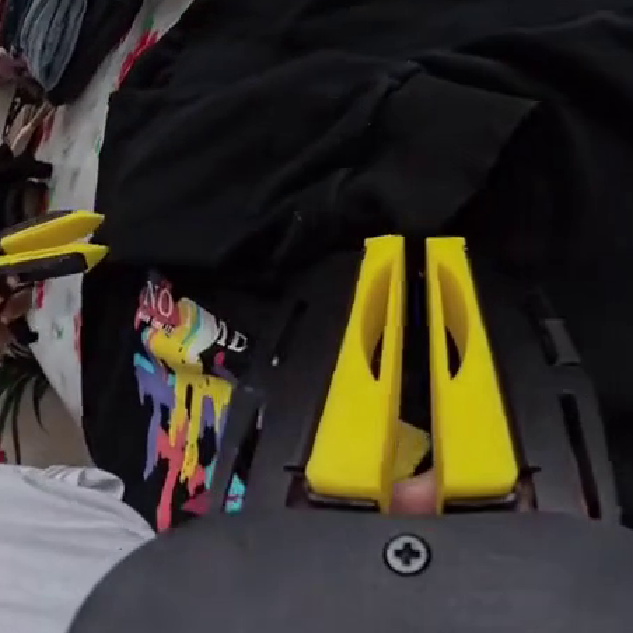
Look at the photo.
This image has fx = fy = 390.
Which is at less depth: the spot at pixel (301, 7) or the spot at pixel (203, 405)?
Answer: spot at pixel (301, 7)
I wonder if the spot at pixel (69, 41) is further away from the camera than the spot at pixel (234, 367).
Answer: Yes.
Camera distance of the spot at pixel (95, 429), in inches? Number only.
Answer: 22.7
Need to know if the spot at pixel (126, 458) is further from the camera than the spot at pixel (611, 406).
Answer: Yes.
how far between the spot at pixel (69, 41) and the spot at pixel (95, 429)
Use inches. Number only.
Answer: 31.7
